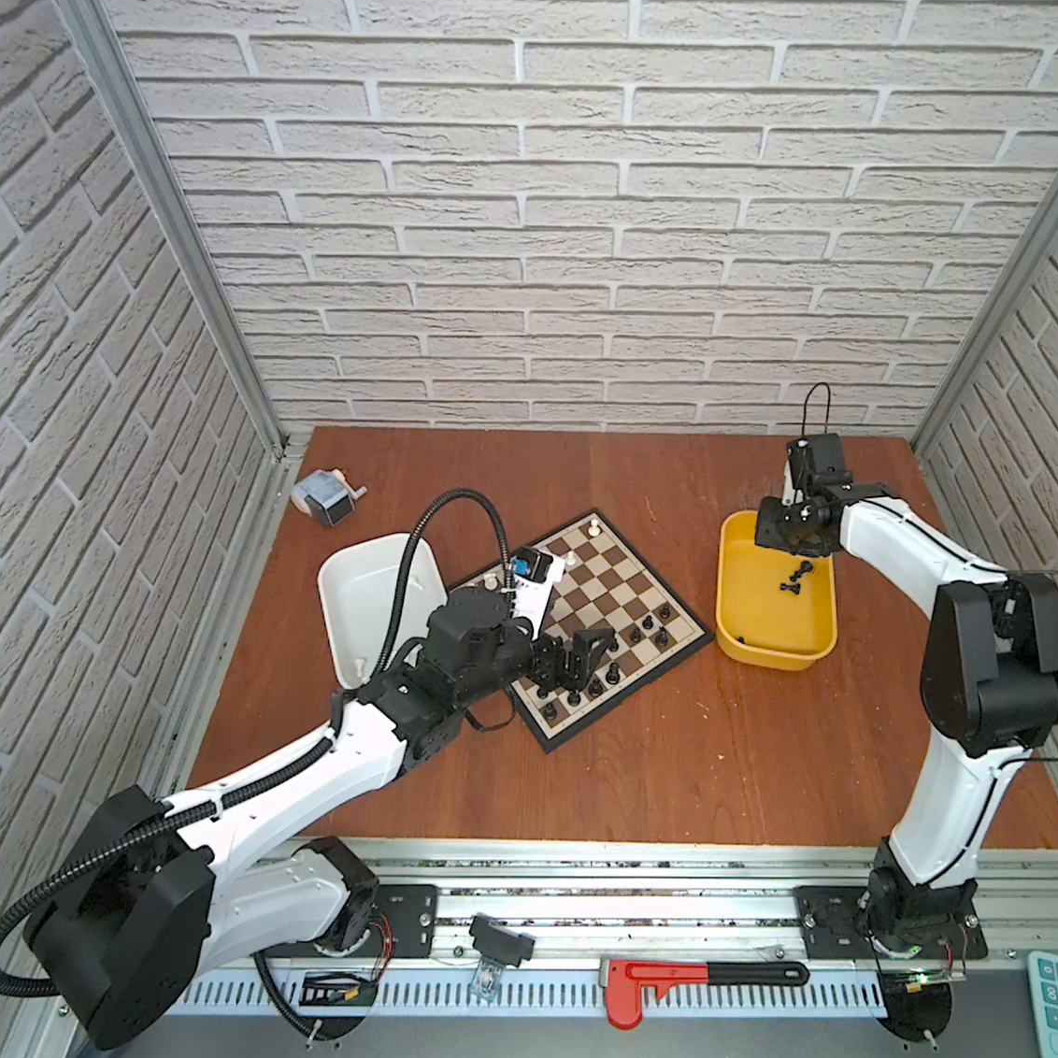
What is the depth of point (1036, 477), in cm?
98.4
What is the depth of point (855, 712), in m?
0.93
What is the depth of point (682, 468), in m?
1.21
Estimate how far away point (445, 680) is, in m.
0.63
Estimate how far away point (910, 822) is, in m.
0.66
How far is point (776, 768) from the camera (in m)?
0.88
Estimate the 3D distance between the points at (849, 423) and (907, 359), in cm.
15.6
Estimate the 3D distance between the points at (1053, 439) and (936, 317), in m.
0.27
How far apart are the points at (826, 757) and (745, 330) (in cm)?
66.3
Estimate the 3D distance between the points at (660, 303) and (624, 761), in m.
0.69
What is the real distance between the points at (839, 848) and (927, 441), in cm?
77.2
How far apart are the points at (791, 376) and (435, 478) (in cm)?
65.0
